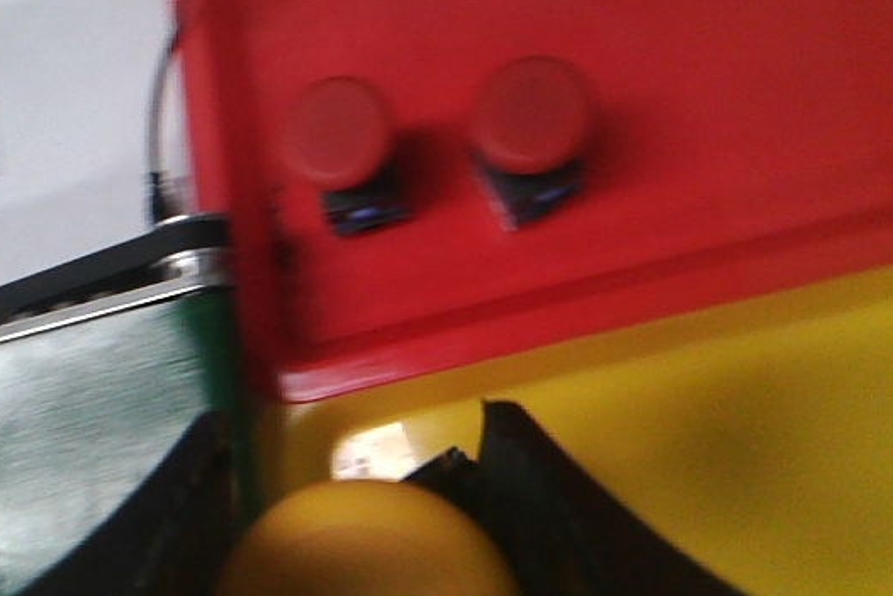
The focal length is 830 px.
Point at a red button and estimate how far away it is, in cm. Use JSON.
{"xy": [535, 111], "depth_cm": 26.0}
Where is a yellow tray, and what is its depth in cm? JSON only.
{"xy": [739, 425], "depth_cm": 30.4}
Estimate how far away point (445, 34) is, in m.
0.354
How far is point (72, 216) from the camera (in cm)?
36.1
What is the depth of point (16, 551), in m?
0.263
